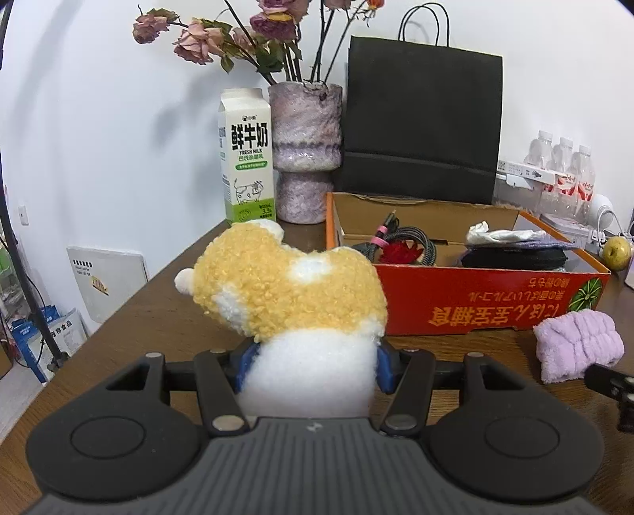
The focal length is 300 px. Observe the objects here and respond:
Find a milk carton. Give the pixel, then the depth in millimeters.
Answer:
[247, 157], 423 millimeters

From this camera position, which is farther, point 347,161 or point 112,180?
point 112,180

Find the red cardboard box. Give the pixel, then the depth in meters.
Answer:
[476, 305], 0.225 meters

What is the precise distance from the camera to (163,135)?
0.58 m

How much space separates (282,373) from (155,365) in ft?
0.15

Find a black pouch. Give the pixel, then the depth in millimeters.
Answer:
[515,258], 266 millimeters

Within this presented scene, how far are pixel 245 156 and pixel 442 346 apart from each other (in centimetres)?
37.1

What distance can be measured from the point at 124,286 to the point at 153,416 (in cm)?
94.2

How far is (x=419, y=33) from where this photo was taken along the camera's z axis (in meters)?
0.41

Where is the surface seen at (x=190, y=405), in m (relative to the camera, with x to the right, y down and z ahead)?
(-0.086, 0.098, 0.175)

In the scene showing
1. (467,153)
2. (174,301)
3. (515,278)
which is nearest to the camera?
(515,278)

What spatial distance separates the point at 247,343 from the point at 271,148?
0.39 m

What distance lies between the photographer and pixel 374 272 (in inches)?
5.38

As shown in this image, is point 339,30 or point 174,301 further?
point 339,30

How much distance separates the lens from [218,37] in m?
0.30

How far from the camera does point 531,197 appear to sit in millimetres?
411

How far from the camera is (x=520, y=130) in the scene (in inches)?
17.77

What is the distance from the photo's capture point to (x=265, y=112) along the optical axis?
1.333ft

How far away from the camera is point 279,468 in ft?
0.15

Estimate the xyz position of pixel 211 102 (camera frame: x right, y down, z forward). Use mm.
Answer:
(-223, -345, 538)
